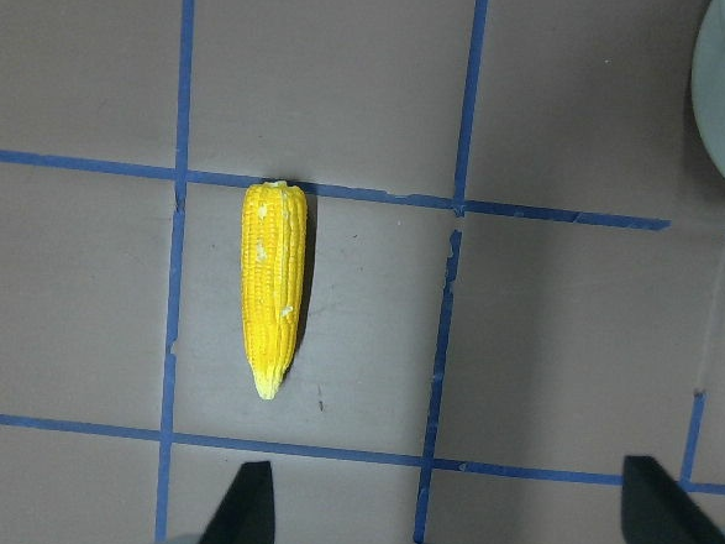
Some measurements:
(1) How far ahead along the tool axis is the corn at column 276, row 205 from the TCP? Reply in plain English.
Solution: Around 30.2 centimetres to go.
(2) what correction lines the end effector up with the corn at column 276, row 205? horizontal and vertical
Reply in plain English.
Solution: Shift 11.0 centimetres to the left and 7.4 centimetres up.
